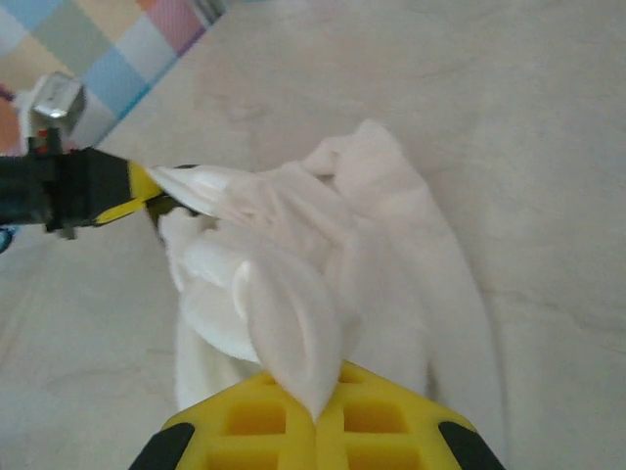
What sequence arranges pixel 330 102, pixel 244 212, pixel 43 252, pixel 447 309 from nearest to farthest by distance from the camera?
pixel 447 309, pixel 244 212, pixel 330 102, pixel 43 252

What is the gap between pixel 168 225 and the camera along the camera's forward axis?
309 mm

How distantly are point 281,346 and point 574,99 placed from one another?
34.6 cm

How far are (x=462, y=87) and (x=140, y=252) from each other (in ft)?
1.27

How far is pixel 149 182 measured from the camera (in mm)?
344

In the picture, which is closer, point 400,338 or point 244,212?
point 400,338

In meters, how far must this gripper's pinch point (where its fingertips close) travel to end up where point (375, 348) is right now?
0.15

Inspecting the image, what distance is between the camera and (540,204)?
0.905 feet

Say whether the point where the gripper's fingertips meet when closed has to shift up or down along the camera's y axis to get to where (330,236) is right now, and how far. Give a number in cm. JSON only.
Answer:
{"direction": "up", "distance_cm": 3.5}

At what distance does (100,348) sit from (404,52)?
45.8cm

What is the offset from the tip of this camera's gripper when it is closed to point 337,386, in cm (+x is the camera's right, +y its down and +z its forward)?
(0.4, -0.6, -1.7)

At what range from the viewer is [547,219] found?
0.879 ft

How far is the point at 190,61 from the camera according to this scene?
2.229ft

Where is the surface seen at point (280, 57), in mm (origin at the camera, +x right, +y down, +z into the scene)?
(-40, -257, 548)

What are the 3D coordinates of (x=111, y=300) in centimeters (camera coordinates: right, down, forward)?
(-21.8, 7.0, 42.1)

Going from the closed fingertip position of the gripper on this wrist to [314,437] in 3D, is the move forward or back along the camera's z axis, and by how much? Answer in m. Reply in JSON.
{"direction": "back", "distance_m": 0.033}

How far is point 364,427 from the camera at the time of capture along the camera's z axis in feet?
0.24

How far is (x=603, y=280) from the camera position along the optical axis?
234mm

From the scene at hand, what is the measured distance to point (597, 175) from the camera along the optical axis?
26.9cm

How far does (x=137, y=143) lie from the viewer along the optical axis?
595 mm

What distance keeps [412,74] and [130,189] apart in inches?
12.03

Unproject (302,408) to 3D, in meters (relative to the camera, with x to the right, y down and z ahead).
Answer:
(-0.001, 0.030, 0.068)

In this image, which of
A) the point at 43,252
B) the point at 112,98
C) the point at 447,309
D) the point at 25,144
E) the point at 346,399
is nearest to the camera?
the point at 346,399

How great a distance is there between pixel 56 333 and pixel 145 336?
142 millimetres

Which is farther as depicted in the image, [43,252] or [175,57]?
[175,57]

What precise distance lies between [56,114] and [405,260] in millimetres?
312

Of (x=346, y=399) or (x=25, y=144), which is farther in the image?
(x=25, y=144)
